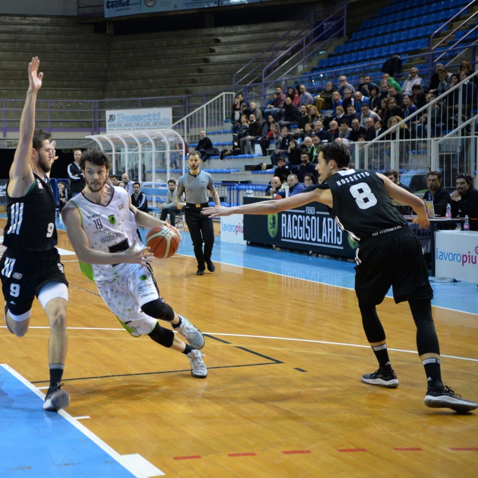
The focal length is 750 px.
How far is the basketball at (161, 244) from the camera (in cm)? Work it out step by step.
Endpoints: (145, 241), (180, 241)
Physical size ≈ 27.9 cm
Apparent size = 180 - 145 = 35 px
Distance from the camera = focal length × physical size / apparent size = 750 × 27.9 / 35 = 597.9 cm
